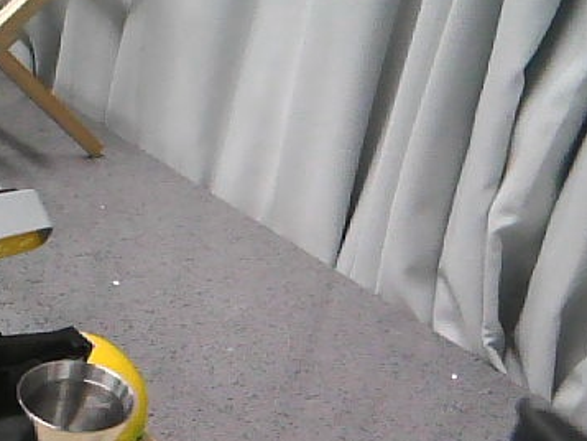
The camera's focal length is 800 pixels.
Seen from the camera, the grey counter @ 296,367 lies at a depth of 64.6 centimeters.
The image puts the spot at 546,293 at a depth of 65.6 centimeters.
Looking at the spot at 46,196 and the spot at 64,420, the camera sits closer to the spot at 64,420.
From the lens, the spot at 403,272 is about 75.8 centimeters away.
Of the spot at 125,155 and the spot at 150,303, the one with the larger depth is the spot at 125,155.
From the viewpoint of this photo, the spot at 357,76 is 75.8 centimeters away.
